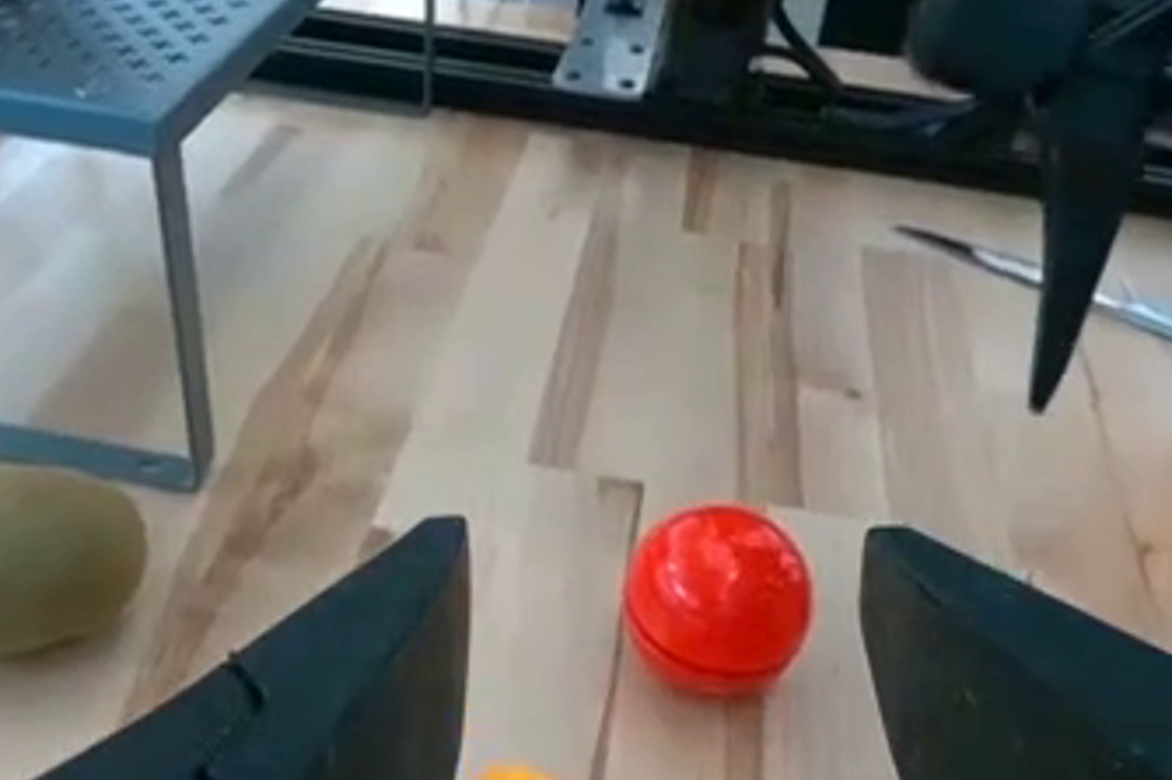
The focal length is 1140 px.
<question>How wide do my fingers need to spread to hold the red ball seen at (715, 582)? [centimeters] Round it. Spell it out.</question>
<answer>five centimetres</answer>
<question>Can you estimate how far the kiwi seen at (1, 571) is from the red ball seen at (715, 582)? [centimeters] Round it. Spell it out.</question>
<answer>nineteen centimetres</answer>
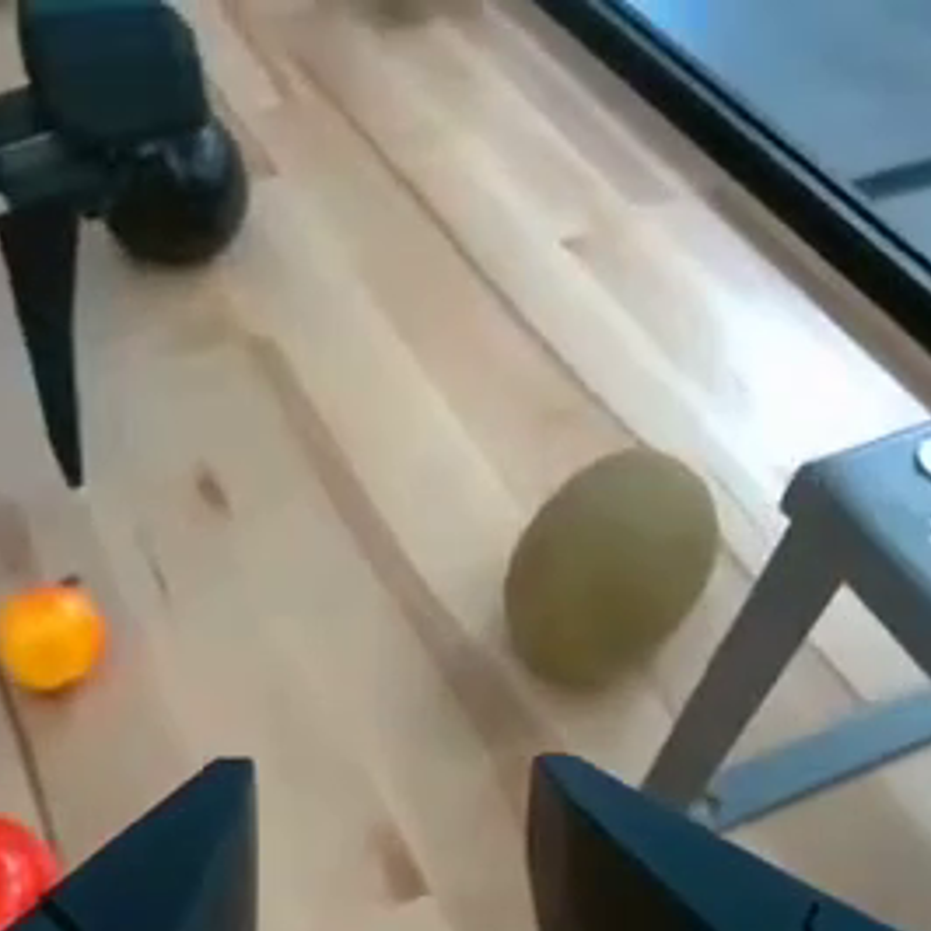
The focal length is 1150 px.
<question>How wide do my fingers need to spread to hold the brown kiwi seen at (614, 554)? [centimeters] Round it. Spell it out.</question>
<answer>five centimetres</answer>
